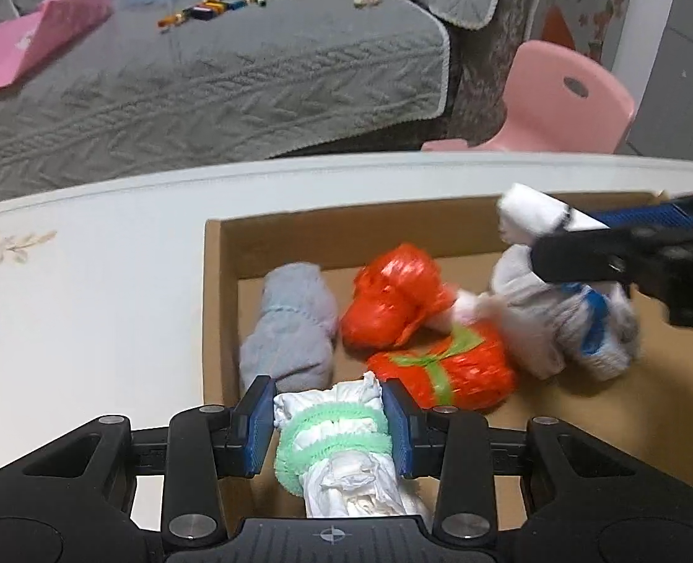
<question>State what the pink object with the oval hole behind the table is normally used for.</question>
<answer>It is a chair, normally used for sitting on.</answer>
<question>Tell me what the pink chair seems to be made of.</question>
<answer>It seems to be made of moulded plastic.</answer>
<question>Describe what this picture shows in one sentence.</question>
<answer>A black gripper holds a white bundle wrapped with a fuzzy mint-green band over a shallow brown box of rolled and wrapped bundles on a white table, with a pink chair and a grey-covered surface behind.</answer>
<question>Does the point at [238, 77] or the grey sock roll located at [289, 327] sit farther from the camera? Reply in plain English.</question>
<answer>Between the grey sock roll located at [289, 327] and the point at [238, 77], the one that lies farther from the camera is the point at [238, 77].</answer>
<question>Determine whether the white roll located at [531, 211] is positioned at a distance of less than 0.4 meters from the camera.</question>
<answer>Yes</answer>
